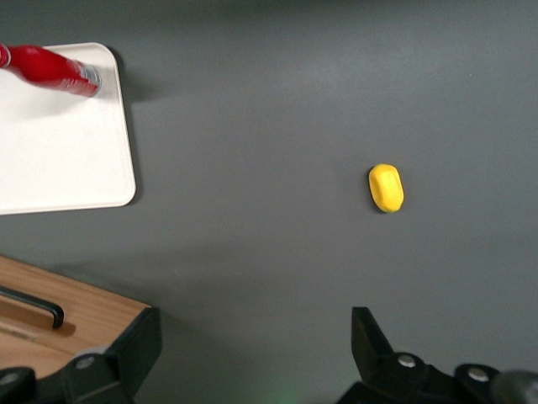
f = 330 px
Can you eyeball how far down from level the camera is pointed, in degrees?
80
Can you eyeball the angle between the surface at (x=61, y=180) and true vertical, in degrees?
90
